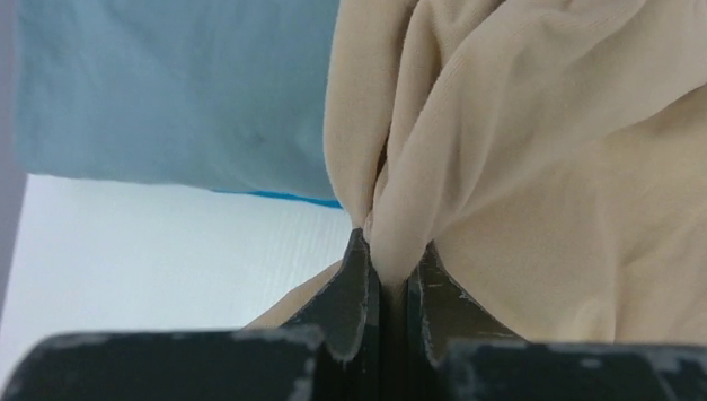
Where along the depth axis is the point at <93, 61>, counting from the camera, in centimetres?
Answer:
approx. 32.8 cm
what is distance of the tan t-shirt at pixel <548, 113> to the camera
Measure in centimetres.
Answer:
approx. 13.6 cm
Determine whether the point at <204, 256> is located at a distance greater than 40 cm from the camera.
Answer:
no
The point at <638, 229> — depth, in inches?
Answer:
approx. 7.3 in
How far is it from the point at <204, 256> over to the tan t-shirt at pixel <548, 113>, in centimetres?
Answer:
approx. 27.0 cm
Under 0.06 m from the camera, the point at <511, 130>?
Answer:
no
